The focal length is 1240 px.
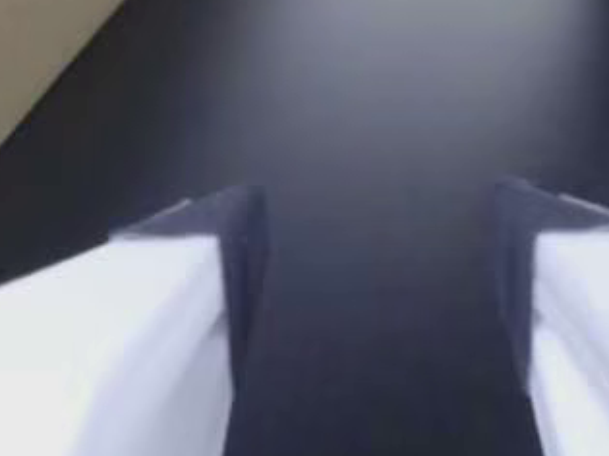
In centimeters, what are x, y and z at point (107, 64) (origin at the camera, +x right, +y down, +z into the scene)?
(-7.2, -6.0, 45.8)

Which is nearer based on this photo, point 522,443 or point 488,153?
point 522,443

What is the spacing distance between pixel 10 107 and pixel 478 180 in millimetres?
164

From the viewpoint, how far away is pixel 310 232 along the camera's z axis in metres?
0.419

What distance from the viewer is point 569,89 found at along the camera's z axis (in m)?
0.481

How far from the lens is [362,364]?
0.388m

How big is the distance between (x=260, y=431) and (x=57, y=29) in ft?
0.519

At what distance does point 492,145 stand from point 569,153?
0.030 metres

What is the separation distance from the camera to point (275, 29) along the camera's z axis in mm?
482

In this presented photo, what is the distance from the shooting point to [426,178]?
1.448 ft

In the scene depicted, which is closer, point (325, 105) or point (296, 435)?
point (296, 435)

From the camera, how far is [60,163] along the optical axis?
16.74 inches

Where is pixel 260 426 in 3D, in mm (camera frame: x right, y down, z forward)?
(-13, 58, 371)

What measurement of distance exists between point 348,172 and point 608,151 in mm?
102

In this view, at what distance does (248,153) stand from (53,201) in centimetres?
6.9

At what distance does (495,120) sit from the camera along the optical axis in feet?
1.525

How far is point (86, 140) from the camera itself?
0.433 metres

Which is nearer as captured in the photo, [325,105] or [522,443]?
[522,443]

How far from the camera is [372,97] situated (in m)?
0.465

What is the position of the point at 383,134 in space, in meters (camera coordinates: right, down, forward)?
(0.029, -0.035, 0.453)

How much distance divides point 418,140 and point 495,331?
8.7 centimetres
